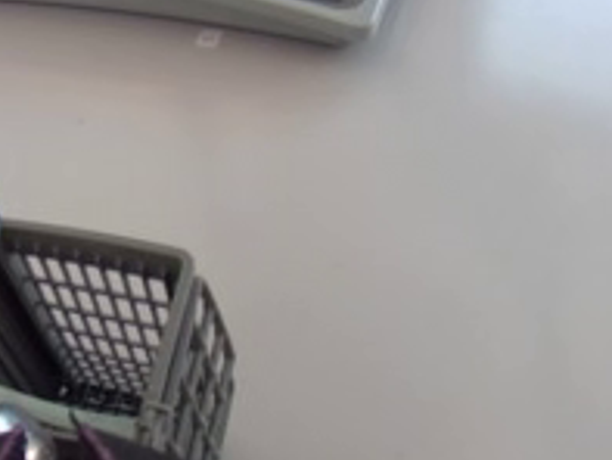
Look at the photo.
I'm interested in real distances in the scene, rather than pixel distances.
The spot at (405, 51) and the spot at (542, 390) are 0.23 m apart.
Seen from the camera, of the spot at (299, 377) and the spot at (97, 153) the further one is the spot at (97, 153).
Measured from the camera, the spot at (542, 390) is 0.30 m away.
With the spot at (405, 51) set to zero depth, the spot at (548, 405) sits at -0.14 m.
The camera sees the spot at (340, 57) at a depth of 0.44 m.
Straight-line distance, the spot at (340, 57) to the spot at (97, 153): 0.16 m.
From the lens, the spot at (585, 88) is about 0.42 m away.
